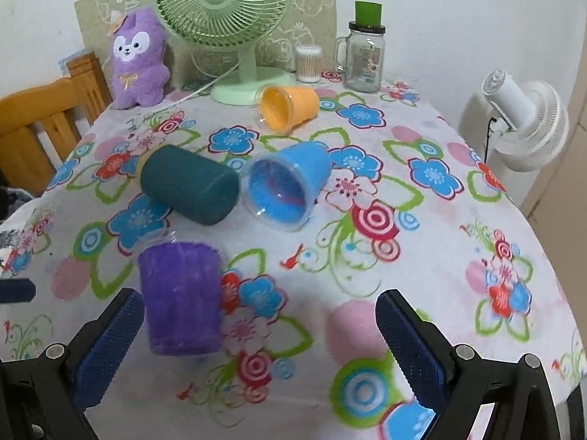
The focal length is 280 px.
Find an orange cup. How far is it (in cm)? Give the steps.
Pixel: (283, 108)
Edges: (257, 108), (317, 112)
Span in pixels = √((317 − 257)² + (112 − 108)²) = 60 px
Physical span ≈ 9.2 cm
Depth = focal length × physical span / span in pixels = 280 × 9.2 / 60 = 42.9 cm
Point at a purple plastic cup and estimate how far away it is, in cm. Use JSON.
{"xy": [179, 273], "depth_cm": 17.9}
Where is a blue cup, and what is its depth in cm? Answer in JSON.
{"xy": [283, 184], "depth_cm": 30.1}
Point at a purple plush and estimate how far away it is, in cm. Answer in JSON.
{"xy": [141, 75], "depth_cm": 49.0}
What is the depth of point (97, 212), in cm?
32.1
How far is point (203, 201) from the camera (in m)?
0.260
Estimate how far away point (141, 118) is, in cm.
49.9
